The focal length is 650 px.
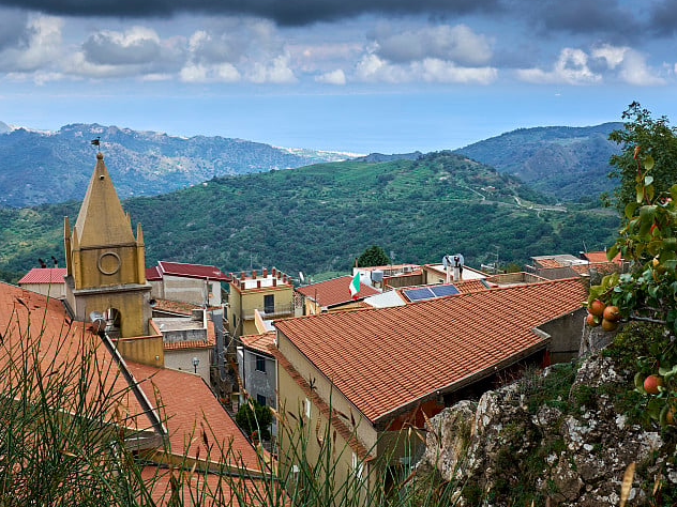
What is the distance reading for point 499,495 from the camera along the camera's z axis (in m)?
8.69

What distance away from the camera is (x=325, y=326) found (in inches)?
668

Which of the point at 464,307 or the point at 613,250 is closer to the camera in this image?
the point at 613,250

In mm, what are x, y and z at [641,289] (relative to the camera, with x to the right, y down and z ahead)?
(2383, 284, 5156)

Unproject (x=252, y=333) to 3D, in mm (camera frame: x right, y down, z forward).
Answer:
(-5844, 5405, 43638)

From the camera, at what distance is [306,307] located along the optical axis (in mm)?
39504

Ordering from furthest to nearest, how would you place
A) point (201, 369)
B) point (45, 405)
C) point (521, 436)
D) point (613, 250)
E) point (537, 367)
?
1. point (201, 369)
2. point (537, 367)
3. point (521, 436)
4. point (613, 250)
5. point (45, 405)

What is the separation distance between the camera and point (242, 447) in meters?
17.0

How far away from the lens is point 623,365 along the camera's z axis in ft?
28.9

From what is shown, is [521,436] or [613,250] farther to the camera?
[521,436]

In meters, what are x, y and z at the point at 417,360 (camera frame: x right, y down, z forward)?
(1.62, 2.23, 13.41)

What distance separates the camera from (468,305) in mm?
15981

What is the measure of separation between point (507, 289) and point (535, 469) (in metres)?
8.21

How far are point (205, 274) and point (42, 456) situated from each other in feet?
151

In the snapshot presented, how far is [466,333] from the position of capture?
46.8ft

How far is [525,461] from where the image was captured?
28.9 feet

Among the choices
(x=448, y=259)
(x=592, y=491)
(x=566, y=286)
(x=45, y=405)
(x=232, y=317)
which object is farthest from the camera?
(x=232, y=317)

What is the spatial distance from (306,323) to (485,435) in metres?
8.74

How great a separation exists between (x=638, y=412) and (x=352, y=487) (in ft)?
18.5

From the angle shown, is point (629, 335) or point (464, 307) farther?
point (464, 307)

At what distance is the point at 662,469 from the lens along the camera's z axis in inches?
281

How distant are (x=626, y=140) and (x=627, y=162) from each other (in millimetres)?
1072

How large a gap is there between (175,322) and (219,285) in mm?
17695
